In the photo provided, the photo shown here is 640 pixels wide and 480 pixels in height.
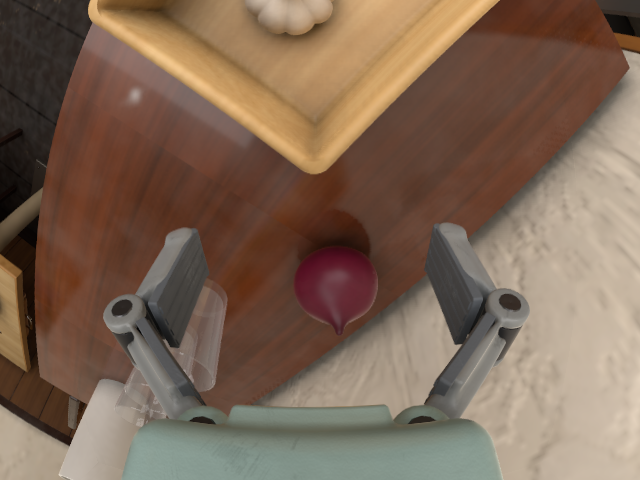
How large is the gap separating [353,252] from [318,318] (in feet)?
0.202

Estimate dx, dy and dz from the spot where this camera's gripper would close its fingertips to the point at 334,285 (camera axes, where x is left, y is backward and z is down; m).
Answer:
(-0.013, -0.113, 0.031)

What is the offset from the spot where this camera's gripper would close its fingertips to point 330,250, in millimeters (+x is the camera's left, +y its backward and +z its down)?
(-10, -129, 5)

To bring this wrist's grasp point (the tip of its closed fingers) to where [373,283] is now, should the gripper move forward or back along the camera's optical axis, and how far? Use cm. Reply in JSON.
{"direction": "forward", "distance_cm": 12.7}

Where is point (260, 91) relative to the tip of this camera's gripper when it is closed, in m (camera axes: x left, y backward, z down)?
(0.035, -0.051, -0.096)

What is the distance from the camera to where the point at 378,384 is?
30.6 centimetres

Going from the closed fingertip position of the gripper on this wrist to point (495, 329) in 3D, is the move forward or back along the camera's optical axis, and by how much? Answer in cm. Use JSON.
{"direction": "back", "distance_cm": 5.4}

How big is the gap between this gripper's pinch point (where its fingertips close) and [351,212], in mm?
145

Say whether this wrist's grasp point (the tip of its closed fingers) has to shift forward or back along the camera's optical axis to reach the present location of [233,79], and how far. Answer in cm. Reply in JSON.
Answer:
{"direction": "forward", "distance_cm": 3.2}

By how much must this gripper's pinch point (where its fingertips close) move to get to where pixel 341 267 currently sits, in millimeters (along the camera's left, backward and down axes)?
(-18, -115, 18)

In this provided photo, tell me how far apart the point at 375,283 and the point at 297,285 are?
64mm

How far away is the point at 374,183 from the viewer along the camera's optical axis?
26.1 centimetres

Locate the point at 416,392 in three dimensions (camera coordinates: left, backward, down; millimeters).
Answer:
(-86, -262, 135)

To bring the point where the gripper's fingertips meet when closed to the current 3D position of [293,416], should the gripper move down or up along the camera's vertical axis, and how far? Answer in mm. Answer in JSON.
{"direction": "down", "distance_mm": 31}

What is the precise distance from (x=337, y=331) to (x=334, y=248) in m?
0.067

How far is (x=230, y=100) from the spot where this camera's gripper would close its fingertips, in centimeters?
8.2

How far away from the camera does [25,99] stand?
95.0 cm

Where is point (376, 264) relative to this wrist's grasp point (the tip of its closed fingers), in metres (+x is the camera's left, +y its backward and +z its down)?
(-0.056, -0.172, 0.020)

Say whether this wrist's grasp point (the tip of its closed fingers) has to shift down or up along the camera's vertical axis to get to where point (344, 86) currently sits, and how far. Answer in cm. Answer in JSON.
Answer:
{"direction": "up", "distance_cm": 10.9}

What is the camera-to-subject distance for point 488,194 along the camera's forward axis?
0.264m
